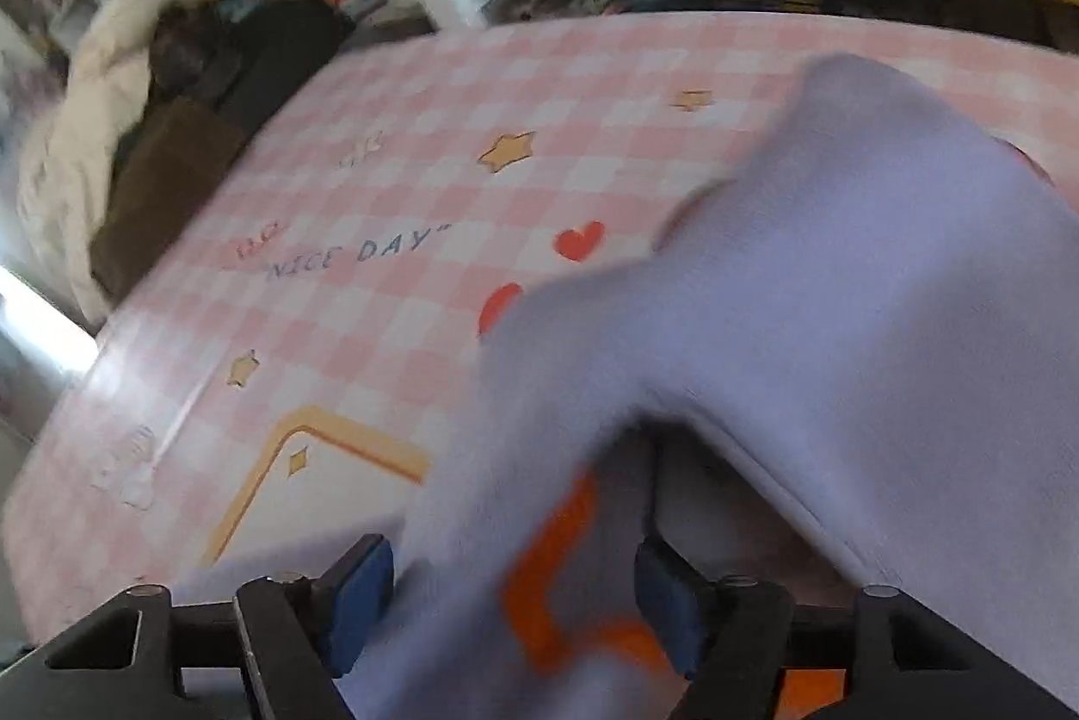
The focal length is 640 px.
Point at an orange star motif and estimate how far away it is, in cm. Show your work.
Pixel: (509, 148)
Edges: (480, 162), (532, 138)
Size in the image = √((532 − 480)² + (162 − 138)²) = 57 px
Actual size ≈ 3.4 cm
Distance = focal length × actual size ÷ size in the image = 640 × 3.4 ÷ 57 = 38.2 cm
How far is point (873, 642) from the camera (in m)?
0.069
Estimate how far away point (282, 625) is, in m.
0.078
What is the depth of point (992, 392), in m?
0.162
